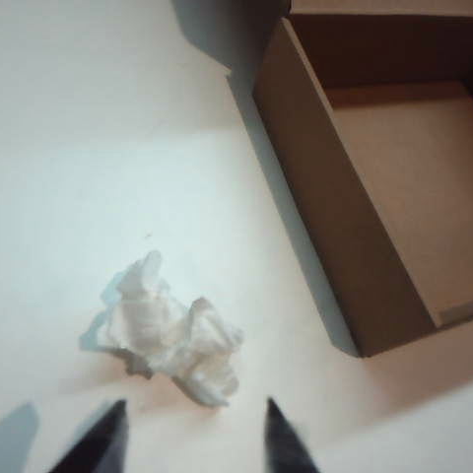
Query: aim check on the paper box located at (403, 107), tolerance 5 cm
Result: No.
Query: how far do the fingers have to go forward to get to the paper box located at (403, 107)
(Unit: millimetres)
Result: 281 mm.
